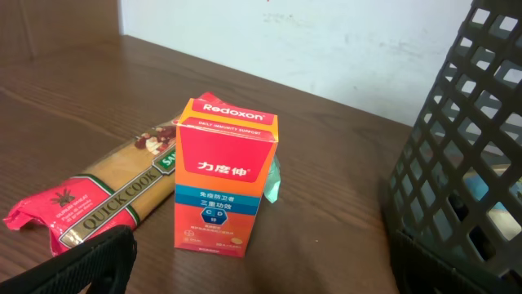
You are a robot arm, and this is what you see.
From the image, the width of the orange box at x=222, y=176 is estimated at 7 centimeters.
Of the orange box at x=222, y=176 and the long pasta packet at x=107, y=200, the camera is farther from the long pasta packet.
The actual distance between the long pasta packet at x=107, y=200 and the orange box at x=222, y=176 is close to 13 centimeters.
